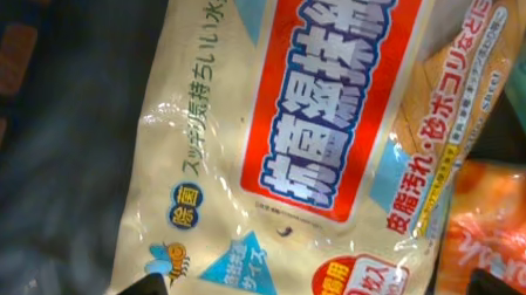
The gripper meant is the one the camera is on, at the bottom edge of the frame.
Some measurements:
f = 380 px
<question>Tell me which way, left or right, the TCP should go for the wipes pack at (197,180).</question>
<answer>Left</answer>
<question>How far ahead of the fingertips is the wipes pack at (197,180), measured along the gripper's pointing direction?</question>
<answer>Around 2.0 inches</answer>
